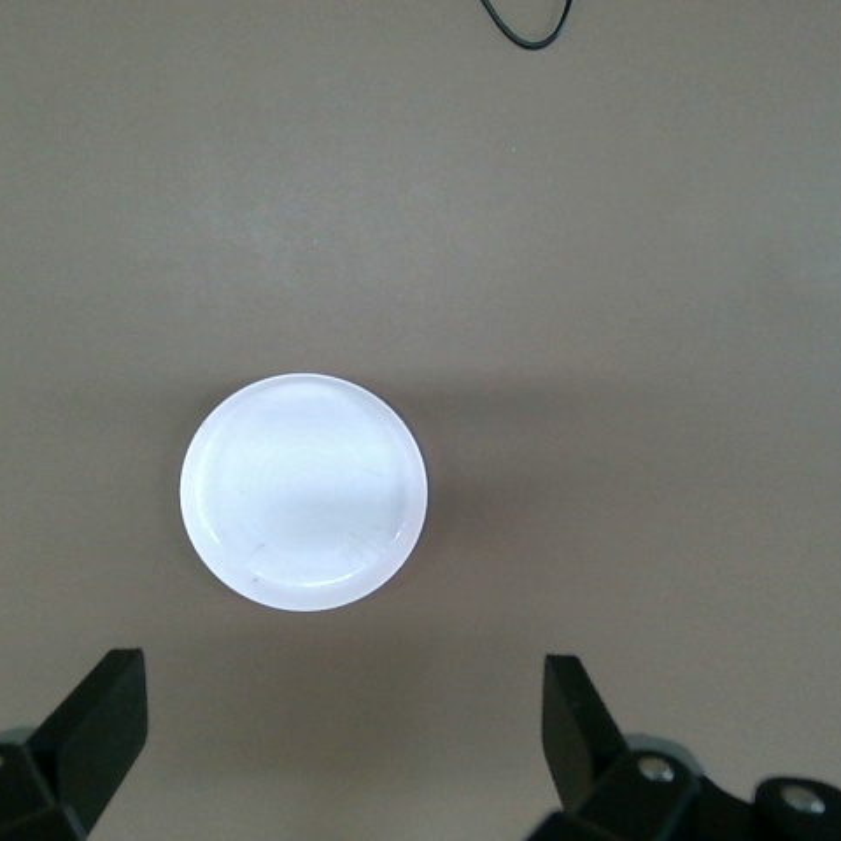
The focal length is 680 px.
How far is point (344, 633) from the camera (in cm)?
54.9
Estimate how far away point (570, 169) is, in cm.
50.0
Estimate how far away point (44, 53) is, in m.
0.465
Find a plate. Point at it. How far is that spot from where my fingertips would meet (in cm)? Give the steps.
Where the fingertips would meet: at (350, 670), depth ≈ 16.4 cm
Plate: at (303, 477), depth ≈ 51.9 cm
Ahead = object depth − fingertip depth = 51.9 − 16.4 = 35.5 cm
Right of the fingertips ≈ -5.9 cm
Down from the fingertips ≈ -1.8 cm
Total distance = √(ahead² + right² + down²) = √(35.5² + (-5.9)² + (-1.8)²) = 36.0 cm
